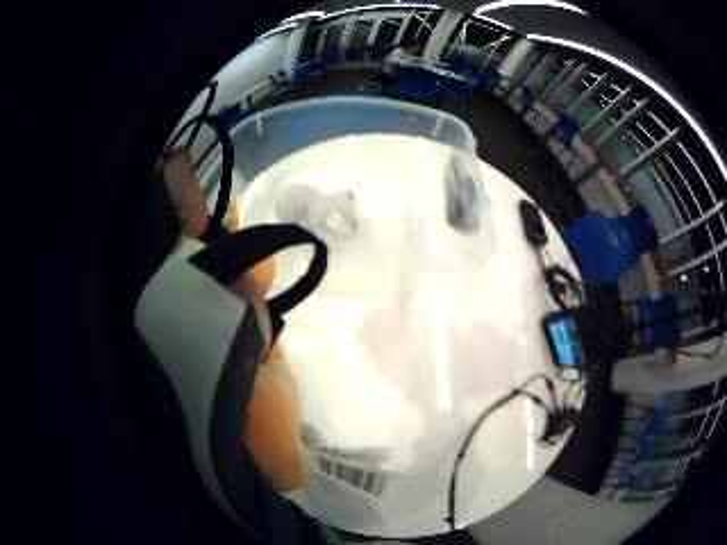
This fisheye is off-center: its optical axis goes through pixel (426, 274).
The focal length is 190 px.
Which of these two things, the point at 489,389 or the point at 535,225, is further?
the point at 535,225

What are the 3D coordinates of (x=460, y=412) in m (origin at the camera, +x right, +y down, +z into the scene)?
(0.054, 0.221, 0.242)

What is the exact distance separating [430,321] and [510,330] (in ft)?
0.50

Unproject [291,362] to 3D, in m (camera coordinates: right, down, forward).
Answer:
(-0.215, 0.140, 0.225)

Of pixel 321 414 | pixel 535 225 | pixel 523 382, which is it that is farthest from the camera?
pixel 535 225

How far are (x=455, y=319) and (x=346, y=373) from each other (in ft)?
0.64

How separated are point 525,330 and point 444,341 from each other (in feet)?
0.55

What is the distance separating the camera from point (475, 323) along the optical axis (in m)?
0.30

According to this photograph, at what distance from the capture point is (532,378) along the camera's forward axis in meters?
0.28

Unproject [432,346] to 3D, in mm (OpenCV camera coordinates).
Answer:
(10, 112, 278)

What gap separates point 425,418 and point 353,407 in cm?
11.2

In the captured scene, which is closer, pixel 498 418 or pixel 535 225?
pixel 498 418

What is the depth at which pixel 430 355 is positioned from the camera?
271 millimetres

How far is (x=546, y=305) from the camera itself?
0.35 metres

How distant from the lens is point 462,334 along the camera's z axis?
11.56 inches

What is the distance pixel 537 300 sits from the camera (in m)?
0.35

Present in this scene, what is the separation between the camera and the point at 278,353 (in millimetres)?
225

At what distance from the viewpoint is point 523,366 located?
29.0 cm

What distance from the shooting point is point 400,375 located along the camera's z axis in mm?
252

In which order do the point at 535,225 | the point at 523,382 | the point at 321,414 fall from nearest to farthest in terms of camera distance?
the point at 321,414 → the point at 523,382 → the point at 535,225

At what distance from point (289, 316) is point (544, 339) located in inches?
18.82

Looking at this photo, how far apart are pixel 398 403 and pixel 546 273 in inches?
15.21
